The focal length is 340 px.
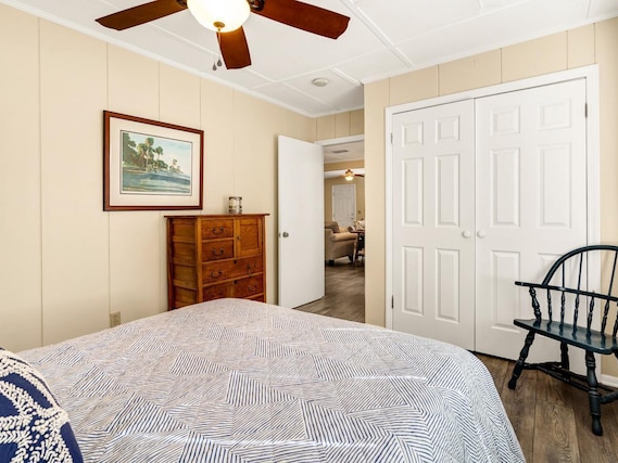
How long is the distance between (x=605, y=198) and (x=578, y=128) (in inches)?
20.3

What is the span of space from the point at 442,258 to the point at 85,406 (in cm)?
273

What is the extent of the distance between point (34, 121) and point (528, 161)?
11.2 feet

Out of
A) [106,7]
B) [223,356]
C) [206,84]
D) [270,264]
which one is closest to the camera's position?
[223,356]

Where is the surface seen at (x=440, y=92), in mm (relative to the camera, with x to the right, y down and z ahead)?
(1116, -1184, 2956)

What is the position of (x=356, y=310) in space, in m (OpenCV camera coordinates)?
(0.56, 0.94, 4.11)

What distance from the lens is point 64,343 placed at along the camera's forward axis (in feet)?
4.37

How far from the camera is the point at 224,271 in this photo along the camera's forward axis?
293 cm

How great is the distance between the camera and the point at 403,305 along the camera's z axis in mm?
3204

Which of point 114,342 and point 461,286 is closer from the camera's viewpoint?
point 114,342

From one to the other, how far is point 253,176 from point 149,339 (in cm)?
267

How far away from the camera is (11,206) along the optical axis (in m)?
2.08

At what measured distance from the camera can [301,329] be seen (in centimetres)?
151

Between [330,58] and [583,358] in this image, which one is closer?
[583,358]

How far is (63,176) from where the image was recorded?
232cm

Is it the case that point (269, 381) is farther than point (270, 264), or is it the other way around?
point (270, 264)

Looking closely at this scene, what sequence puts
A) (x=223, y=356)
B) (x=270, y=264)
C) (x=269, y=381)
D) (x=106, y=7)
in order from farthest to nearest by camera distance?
(x=270, y=264) → (x=106, y=7) → (x=223, y=356) → (x=269, y=381)

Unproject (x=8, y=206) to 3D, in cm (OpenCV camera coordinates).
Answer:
(-184, -15, 207)

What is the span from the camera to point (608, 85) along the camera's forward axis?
7.64ft

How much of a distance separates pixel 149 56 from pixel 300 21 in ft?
5.66

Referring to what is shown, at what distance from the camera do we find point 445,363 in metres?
1.18

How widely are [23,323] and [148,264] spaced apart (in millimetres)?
893

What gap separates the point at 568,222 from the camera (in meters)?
2.46
